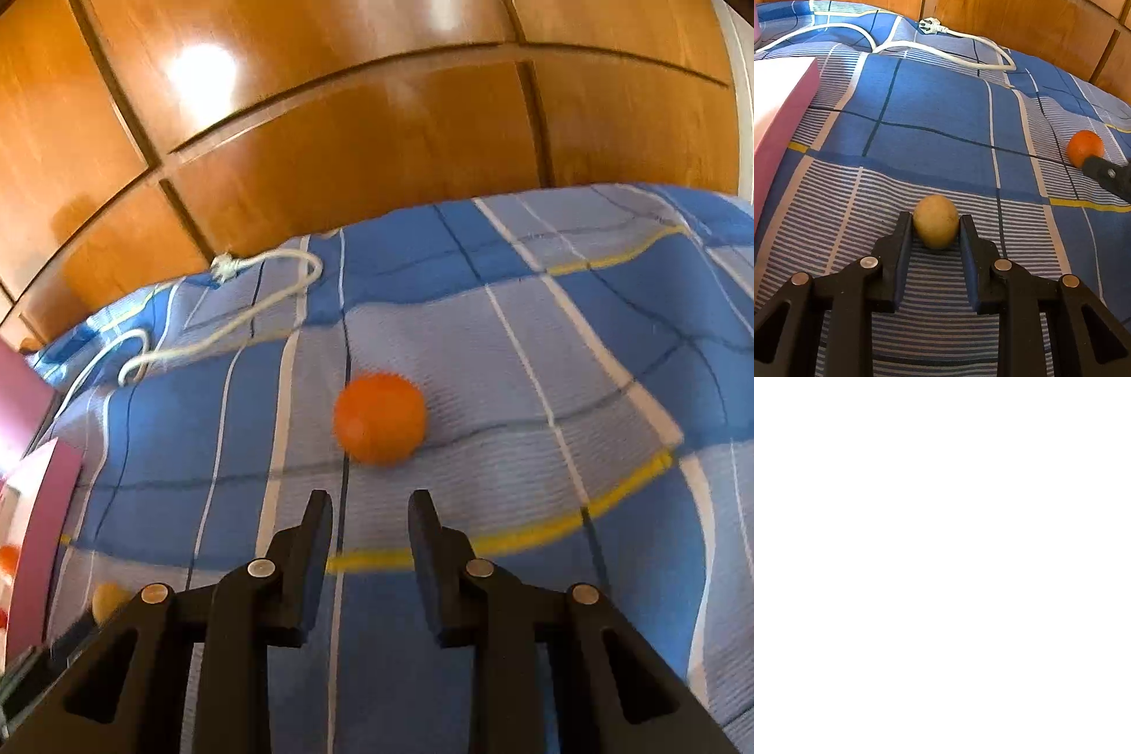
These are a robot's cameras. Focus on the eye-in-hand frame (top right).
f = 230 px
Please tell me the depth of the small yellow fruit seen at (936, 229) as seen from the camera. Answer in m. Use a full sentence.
The camera is separated from the small yellow fruit seen at (936, 229) by 0.108 m.
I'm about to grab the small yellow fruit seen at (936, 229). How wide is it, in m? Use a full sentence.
From the image, the width of the small yellow fruit seen at (936, 229) is estimated at 0.024 m.
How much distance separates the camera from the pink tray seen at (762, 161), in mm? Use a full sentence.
The distance from the camera to the pink tray seen at (762, 161) is 99 mm.
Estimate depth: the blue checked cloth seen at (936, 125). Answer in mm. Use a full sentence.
The depth of the blue checked cloth seen at (936, 125) is 187 mm.
